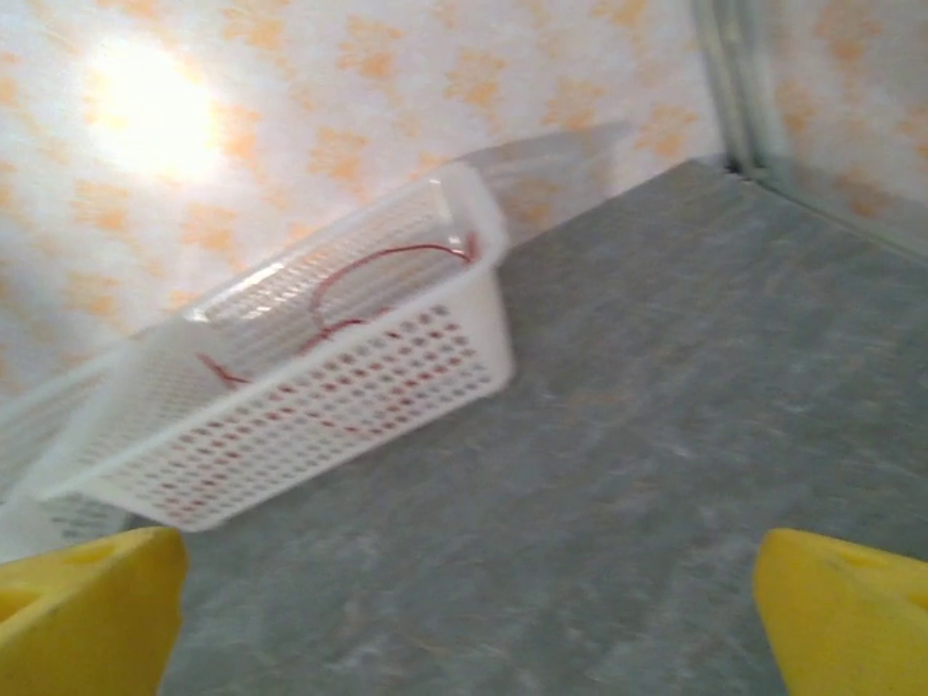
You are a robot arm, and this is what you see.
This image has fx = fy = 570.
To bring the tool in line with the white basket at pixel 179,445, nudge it left.
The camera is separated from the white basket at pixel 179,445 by 13.7 inches.
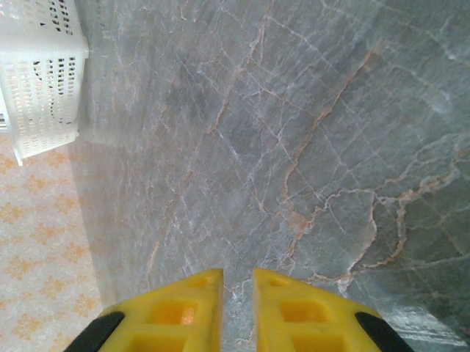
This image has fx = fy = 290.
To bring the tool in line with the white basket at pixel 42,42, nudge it left.
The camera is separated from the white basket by 13.5 inches.
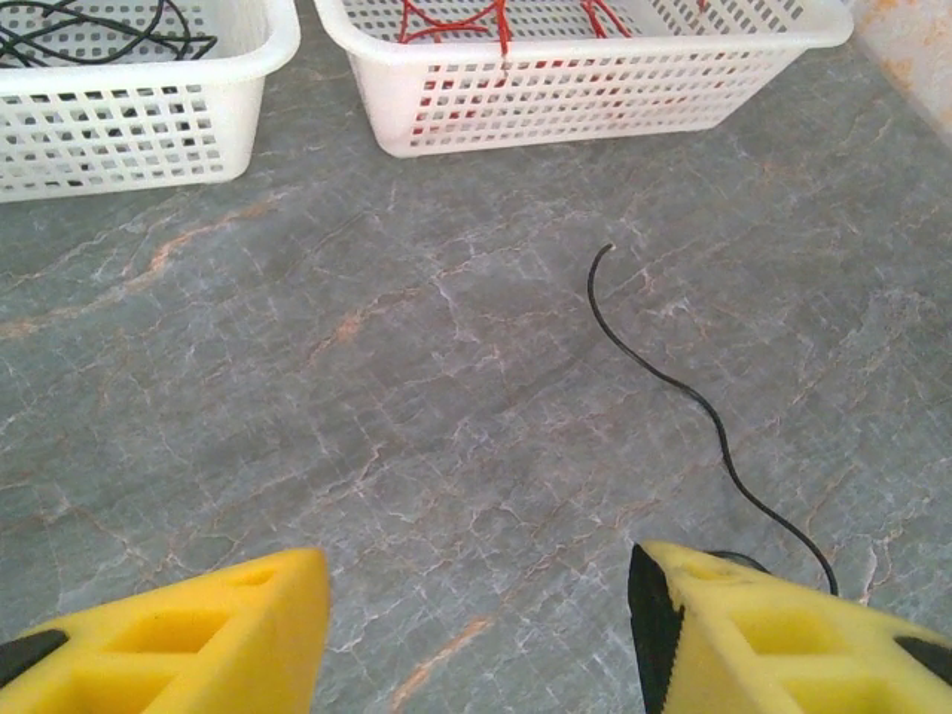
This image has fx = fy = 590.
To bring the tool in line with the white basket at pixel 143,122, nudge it left.
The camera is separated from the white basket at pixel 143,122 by 11.2 inches.
